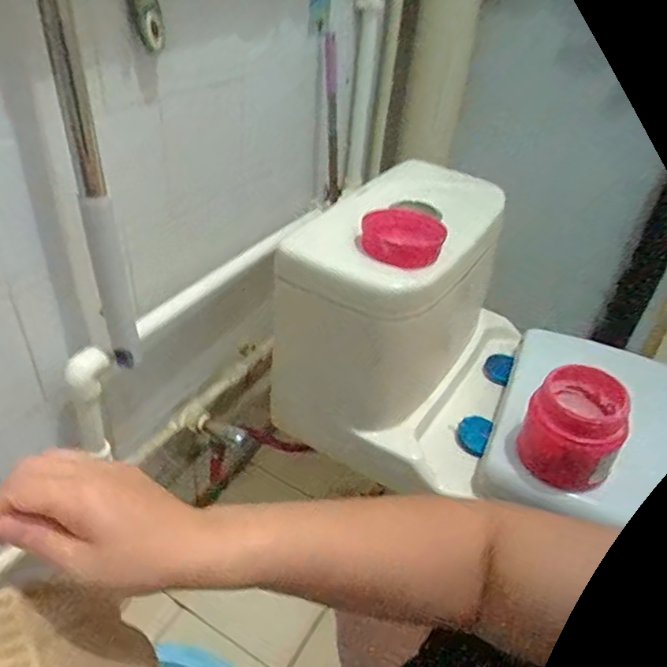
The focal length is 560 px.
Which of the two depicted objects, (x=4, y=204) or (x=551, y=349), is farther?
(x=551, y=349)

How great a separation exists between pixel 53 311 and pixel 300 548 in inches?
16.71

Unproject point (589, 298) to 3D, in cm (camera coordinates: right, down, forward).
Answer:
(51.3, -7.0, 111.6)

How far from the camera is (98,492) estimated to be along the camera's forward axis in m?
0.314

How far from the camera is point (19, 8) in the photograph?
0.458 m

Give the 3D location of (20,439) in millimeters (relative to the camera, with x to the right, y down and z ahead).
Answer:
(-352, 119, 626)

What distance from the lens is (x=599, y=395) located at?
2.045ft

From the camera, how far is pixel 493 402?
840 millimetres

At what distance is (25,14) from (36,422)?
41.8 centimetres

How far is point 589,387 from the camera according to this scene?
63.3 centimetres

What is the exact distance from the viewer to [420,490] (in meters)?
0.763

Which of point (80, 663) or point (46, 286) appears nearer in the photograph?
point (80, 663)

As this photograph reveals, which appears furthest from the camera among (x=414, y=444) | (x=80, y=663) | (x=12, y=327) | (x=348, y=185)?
(x=348, y=185)

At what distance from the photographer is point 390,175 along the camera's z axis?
78.9 cm

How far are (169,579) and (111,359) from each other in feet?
1.214

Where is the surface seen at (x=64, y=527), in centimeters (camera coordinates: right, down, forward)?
(-15.0, 10.8, 31.0)

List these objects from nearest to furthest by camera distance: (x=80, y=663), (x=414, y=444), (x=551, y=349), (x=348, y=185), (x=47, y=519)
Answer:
1. (x=47, y=519)
2. (x=80, y=663)
3. (x=414, y=444)
4. (x=551, y=349)
5. (x=348, y=185)

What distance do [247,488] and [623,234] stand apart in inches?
33.94

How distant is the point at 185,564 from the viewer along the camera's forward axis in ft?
1.050

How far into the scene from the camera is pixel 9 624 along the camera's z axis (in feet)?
1.049

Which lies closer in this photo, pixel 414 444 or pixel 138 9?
pixel 138 9

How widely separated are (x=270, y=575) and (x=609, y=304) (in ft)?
3.324

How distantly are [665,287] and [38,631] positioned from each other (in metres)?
1.116
